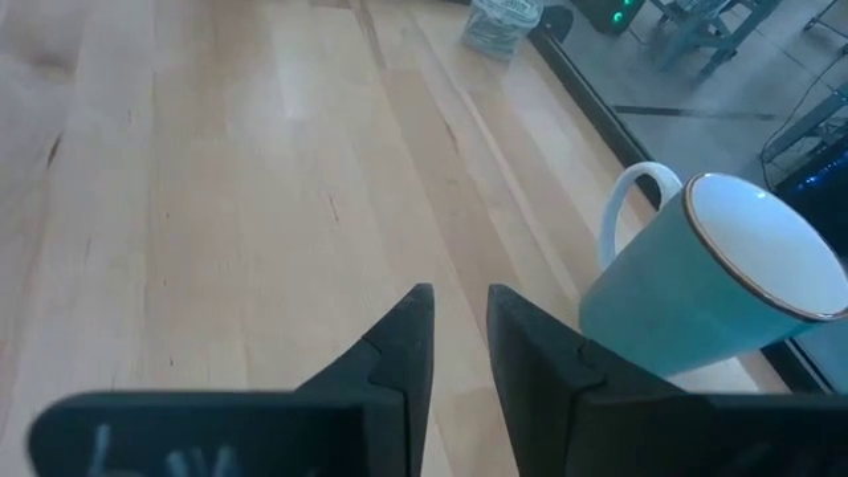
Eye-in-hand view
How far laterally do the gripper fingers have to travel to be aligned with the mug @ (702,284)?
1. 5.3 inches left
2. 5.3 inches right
2
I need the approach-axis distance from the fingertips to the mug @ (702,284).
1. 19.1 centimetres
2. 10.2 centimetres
2
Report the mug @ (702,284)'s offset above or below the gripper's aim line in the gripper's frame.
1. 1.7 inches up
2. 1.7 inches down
2
